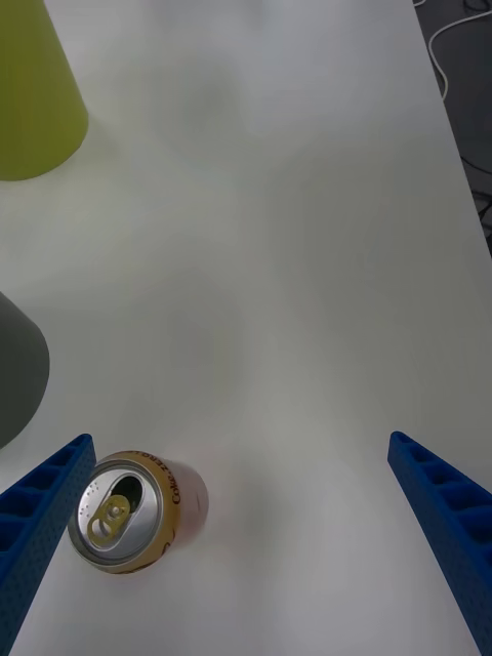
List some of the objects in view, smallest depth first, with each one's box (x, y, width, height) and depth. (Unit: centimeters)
gold soda can: [68, 450, 140, 124], 21.8 cm
yellow-green cup: [0, 0, 88, 180], 42.8 cm

